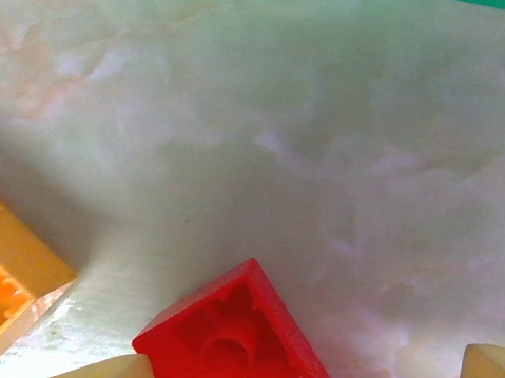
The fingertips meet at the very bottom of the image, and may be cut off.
In order to align with the binned red lego, should the arm translate left or right? left
Estimate how far from the lens the binned red lego is. (in millimeters) Roughly is fine. Number only. 92
In the wrist-mounted camera's picture, how far above or below the tool's aim does the binned red lego appear (millimeters)? Roughly is fine. Number only. Positive means up. 1
